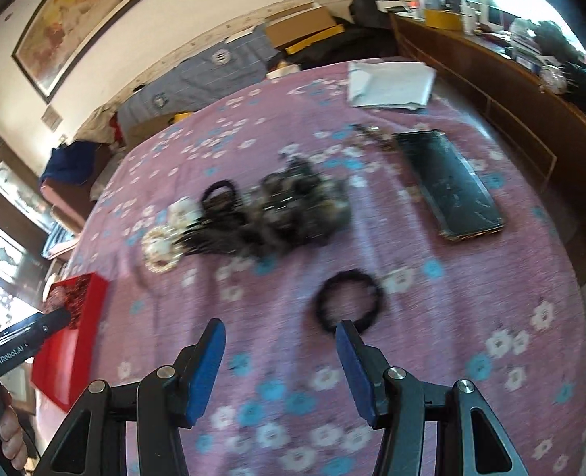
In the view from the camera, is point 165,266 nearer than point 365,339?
No

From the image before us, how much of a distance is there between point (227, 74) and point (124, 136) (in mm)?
1035

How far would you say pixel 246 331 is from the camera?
0.20m

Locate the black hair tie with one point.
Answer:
(349, 300)

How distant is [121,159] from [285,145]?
1.83 meters

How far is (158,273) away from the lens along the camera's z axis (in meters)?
0.29

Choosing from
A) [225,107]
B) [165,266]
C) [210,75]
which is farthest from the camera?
[210,75]

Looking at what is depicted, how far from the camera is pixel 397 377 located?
68 millimetres

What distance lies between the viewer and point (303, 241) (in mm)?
218

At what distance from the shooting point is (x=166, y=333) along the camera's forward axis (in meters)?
0.23

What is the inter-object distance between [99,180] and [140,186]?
1.51m

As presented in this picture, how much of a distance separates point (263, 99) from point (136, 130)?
1643 mm

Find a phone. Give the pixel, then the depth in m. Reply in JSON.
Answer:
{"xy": [451, 187], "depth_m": 0.210}

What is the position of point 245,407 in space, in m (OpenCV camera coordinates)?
(-0.037, 0.137, 0.164)

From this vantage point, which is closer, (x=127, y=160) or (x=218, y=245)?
(x=218, y=245)

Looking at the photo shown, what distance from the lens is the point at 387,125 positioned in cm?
30.1

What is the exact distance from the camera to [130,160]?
0.62 m

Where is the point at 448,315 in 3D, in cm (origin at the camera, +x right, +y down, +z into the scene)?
(12.2, 5.7, 15.8)

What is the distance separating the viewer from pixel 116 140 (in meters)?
1.61
